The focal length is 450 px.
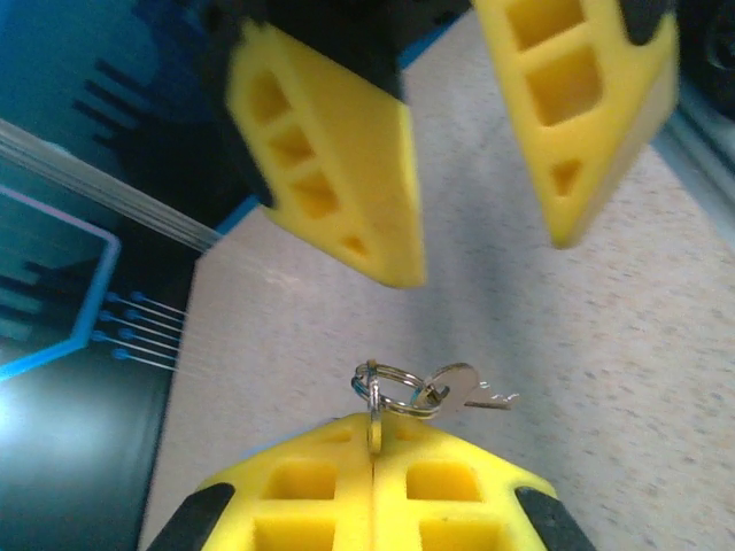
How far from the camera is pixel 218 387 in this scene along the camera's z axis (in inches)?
23.73

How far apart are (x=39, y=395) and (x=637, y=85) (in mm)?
739

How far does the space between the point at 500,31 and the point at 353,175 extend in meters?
0.040

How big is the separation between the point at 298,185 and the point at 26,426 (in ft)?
2.188

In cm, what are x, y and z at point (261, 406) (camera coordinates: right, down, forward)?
(-12.2, 15.2, 51.3)

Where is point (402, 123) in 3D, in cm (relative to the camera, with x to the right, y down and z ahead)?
(1.0, -4.4, 12.9)

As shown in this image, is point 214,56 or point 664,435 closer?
point 214,56

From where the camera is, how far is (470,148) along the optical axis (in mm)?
442

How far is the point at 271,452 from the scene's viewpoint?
0.073 metres

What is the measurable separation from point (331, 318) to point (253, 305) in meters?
0.188

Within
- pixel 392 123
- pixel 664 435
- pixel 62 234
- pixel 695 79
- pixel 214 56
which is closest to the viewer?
pixel 214 56

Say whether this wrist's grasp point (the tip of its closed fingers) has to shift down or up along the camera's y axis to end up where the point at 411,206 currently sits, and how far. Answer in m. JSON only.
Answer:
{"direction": "up", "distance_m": 0.052}

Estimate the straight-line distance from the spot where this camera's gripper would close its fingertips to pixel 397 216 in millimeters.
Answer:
52

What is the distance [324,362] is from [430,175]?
0.224 meters

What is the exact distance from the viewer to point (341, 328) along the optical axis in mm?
467

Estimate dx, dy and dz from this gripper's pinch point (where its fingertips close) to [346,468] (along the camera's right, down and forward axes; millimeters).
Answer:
(-5, -4, -24)

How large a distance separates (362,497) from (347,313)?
411mm

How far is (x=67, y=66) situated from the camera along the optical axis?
0.633m

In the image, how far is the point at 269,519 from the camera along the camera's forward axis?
58mm

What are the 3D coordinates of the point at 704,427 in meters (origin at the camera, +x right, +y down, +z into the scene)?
(0.170, 0.077, 0.223)

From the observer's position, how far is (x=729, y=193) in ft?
0.856

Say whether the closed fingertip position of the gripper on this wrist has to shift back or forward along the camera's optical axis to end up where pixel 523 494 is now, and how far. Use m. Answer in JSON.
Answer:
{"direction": "back", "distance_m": 0.032}

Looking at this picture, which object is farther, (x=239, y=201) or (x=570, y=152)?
(x=239, y=201)

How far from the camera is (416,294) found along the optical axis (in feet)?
1.345

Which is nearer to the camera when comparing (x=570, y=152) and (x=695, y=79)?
(x=570, y=152)

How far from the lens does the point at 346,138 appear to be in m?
0.100

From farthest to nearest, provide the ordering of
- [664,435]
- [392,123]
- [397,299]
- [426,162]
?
[426,162]
[397,299]
[664,435]
[392,123]
